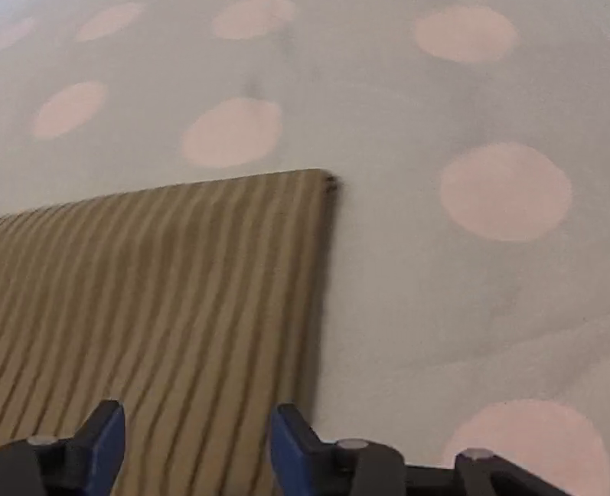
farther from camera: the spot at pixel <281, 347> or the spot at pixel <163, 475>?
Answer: the spot at pixel <281, 347>
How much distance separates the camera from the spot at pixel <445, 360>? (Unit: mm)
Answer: 247 mm
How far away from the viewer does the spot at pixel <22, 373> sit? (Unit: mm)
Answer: 268 mm
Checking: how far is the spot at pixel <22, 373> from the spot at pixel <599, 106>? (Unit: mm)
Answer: 364 mm
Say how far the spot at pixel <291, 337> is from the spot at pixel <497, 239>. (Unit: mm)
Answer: 114 mm
